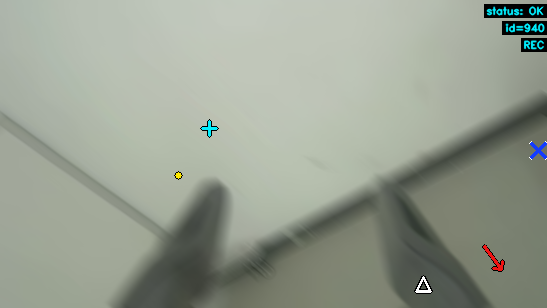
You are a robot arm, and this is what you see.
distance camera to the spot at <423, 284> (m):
0.080
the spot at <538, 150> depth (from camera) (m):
0.691
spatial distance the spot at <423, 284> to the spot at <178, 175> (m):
0.882
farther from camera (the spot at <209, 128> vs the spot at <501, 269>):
spot at <209, 128>
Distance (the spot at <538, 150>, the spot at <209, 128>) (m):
0.651
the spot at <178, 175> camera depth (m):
0.921
